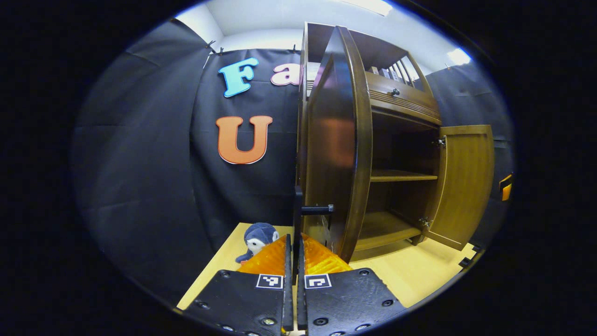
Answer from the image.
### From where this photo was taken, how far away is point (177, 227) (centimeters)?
Roughly 48cm from the viewpoint.

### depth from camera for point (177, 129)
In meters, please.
That's 0.50m.

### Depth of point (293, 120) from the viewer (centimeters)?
Approximately 77cm.

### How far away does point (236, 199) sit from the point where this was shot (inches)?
Estimated at 30in.

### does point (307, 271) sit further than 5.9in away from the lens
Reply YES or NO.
NO

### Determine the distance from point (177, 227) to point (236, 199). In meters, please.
I'd say 0.38m.

